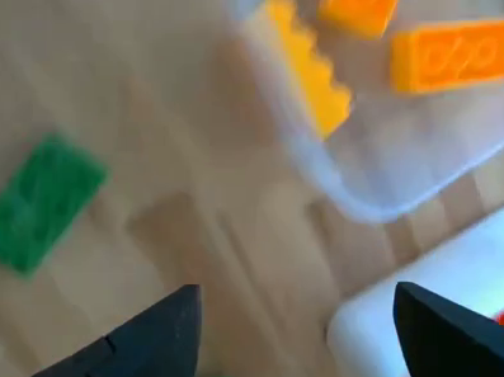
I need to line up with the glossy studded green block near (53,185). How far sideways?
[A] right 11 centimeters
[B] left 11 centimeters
B
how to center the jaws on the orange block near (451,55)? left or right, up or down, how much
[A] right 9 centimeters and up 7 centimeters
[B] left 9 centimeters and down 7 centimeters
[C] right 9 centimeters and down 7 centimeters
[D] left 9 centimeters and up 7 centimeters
A
